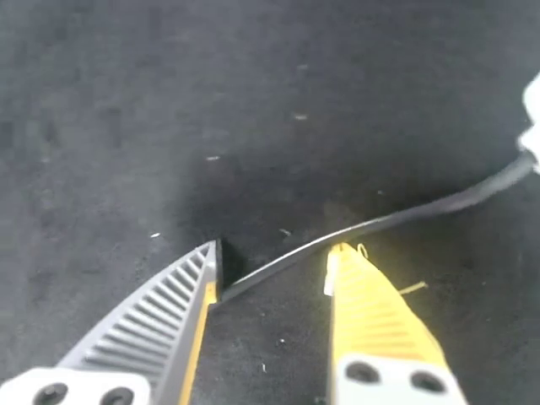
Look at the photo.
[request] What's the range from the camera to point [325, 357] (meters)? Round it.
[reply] Close to 0.14 meters.
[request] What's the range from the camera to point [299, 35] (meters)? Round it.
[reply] Close to 0.12 meters.
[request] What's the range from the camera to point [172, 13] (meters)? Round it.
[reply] Close to 0.12 meters.
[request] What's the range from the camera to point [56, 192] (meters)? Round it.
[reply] Close to 0.13 meters.
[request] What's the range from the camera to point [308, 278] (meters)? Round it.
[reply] Close to 0.14 meters.
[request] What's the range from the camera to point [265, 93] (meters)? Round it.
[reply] Close to 0.12 meters.
